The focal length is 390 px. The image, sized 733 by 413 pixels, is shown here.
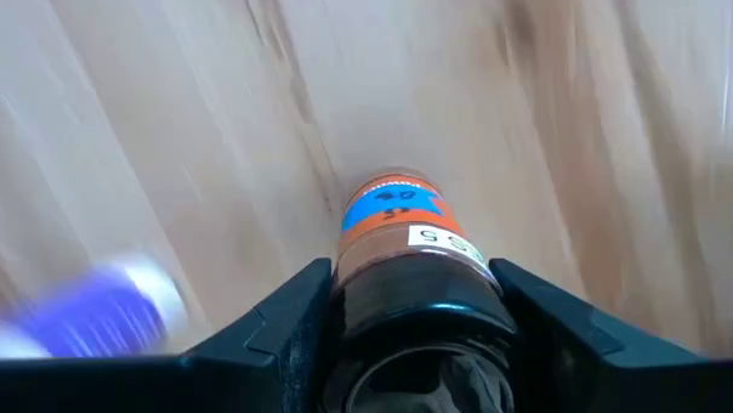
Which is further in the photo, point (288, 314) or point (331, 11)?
point (331, 11)

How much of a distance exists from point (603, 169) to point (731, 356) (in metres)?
0.112

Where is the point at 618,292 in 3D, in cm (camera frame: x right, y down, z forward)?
(11.8, 4.0, 18.0)

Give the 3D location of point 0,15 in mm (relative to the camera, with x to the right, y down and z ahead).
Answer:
(-161, -84, 176)

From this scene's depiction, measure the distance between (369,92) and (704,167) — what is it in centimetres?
14.9

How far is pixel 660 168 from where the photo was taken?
168 millimetres

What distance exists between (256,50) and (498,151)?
0.373ft

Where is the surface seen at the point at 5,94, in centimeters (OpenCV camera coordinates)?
(-16.6, -5.2, 18.4)

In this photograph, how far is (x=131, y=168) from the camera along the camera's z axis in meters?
0.186

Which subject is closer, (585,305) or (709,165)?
(585,305)

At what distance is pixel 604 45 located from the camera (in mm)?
160

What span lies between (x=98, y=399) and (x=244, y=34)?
0.165 metres

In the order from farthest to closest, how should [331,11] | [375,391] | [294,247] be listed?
[294,247]
[331,11]
[375,391]

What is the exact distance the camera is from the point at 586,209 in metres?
0.174

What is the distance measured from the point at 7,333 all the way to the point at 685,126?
269 mm

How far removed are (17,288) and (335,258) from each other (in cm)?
16.6

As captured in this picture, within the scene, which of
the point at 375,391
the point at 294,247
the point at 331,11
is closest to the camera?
the point at 375,391

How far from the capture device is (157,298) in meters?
0.182

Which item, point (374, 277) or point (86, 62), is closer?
point (374, 277)

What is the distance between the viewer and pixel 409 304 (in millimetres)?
67

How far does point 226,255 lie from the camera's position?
0.192 metres

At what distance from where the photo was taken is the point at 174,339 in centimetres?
20.3

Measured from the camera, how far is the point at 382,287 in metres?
0.074
